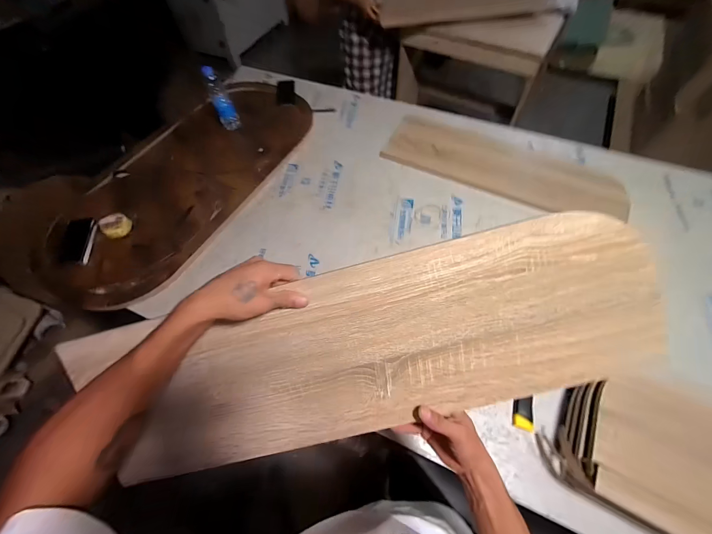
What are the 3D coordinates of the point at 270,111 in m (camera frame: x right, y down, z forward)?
(-0.332, -0.603, 1.165)

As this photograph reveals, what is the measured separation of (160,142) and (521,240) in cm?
123.4

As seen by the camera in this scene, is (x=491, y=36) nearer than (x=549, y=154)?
No

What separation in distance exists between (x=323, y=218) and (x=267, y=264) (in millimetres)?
605

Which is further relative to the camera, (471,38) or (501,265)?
(471,38)

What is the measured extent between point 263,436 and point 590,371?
45.9 cm

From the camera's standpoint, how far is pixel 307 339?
406 mm

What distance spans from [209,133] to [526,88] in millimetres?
1411

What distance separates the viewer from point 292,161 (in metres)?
1.078

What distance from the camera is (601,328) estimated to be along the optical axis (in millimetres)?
387

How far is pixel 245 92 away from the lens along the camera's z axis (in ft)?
3.978

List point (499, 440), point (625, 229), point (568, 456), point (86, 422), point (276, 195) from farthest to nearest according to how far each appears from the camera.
1. point (276, 195)
2. point (499, 440)
3. point (568, 456)
4. point (625, 229)
5. point (86, 422)

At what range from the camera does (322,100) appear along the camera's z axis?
48.86 inches

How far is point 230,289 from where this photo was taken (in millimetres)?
341

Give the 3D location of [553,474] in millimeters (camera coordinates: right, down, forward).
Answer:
(409, 430, 624)

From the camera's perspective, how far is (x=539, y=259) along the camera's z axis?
376 millimetres

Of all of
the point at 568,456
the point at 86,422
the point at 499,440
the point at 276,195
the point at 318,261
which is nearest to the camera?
the point at 86,422

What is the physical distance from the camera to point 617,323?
0.385m

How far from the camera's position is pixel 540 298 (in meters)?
0.385

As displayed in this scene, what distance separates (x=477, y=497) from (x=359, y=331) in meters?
0.273

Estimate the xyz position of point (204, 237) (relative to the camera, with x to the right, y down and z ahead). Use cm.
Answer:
(-46.3, -9.1, 91.9)

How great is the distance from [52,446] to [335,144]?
105.5 cm
